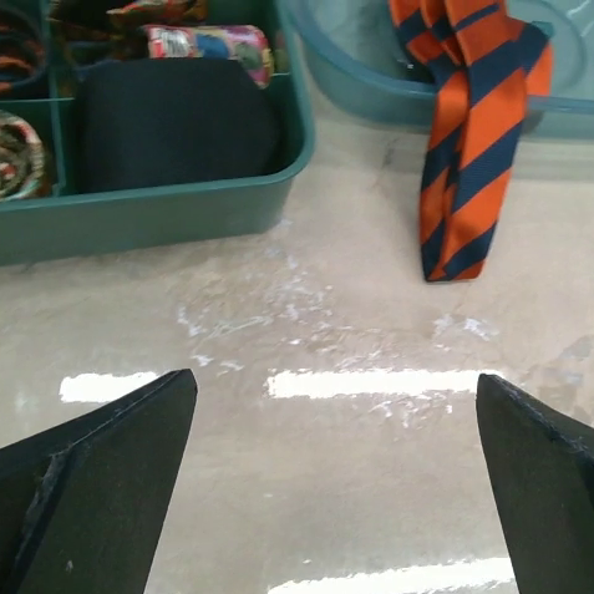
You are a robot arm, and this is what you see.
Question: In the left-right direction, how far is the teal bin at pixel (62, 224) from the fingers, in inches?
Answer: 5.1 to the left

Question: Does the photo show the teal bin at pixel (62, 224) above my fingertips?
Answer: yes

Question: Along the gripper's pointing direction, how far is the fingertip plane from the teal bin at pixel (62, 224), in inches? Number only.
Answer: 3.8

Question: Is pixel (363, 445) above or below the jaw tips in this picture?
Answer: below

